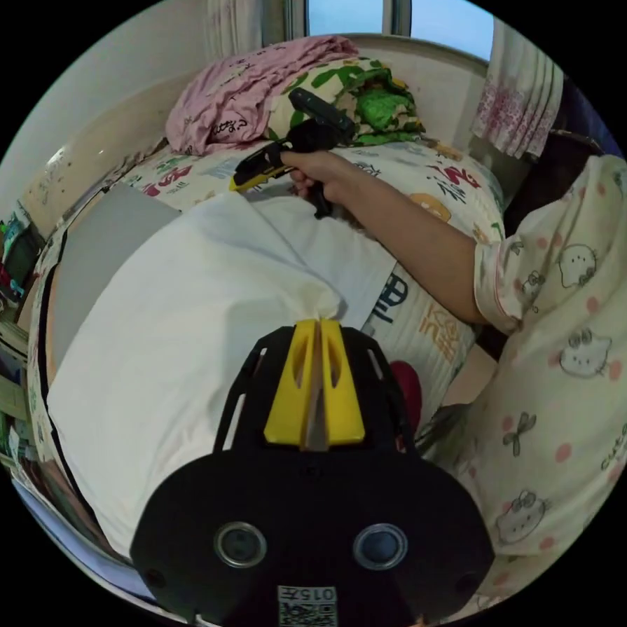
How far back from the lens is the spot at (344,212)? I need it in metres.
About 0.351 m.

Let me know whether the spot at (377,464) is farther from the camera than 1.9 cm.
Yes

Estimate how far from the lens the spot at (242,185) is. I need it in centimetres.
33.1 cm.

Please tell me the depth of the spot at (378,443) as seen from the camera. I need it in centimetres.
The spot at (378,443) sits about 5.6 cm away.

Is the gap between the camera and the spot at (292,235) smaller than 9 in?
No

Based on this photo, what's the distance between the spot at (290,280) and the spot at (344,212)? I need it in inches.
I get 8.1 in.

